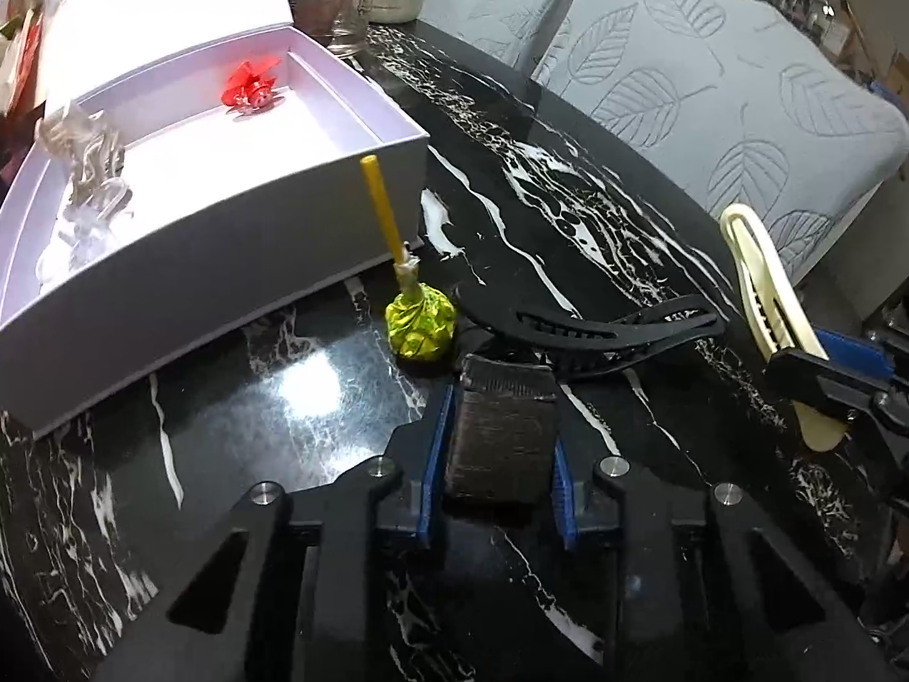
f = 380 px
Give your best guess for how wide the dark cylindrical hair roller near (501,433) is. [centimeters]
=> 2.5 centimeters.
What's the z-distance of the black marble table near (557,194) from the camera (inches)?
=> 8.9 inches.
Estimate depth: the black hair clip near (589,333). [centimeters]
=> 14.2 centimeters.
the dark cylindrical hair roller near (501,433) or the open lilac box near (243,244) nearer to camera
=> The dark cylindrical hair roller.
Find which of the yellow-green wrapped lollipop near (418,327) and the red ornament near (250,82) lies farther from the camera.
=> The red ornament.
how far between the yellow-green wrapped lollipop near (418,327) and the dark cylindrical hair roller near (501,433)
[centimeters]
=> 4.9 centimeters.
